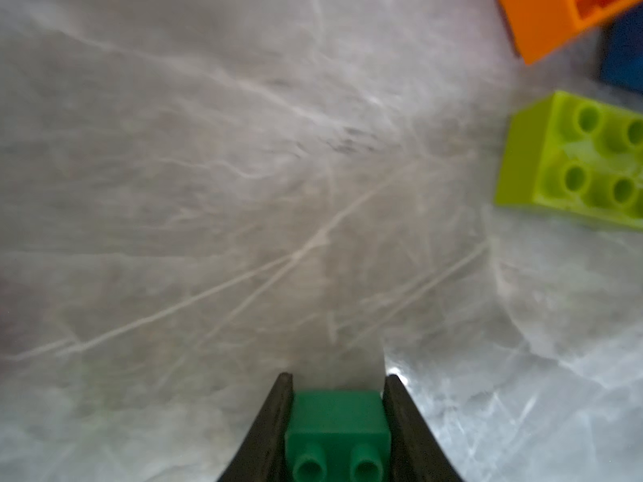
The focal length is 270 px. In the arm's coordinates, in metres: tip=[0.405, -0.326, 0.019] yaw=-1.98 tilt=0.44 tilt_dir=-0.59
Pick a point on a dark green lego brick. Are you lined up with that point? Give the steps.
Dark green lego brick: pixel (336, 434)
Where the gripper would land: (337, 391)
Gap right in the picture ≈ -0.002 m
Gap up in the picture ≈ 0.000 m
Picture right, in the arm's axes = (cos(yaw), sin(yaw)) = (cos(-1.98), sin(-1.98)) = (-0.398, -0.917)
Picture up, in the arm's axes = (-sin(yaw), cos(yaw)) = (0.917, -0.398)
Move = gap right × picture right + gap up × picture up = -0.002 × (-0.398, -0.917) + 0.000 × (0.917, -0.398) = (0.001, 0.002) m
Goal = tip + move = (0.405, -0.326) + (0.001, 0.002) = (0.406, -0.324) m
Distance to move = √(0.001² + 0.002²) = 0.002 m
Lined up (within 0.02 m)? 0.002 < 0.02, so yes
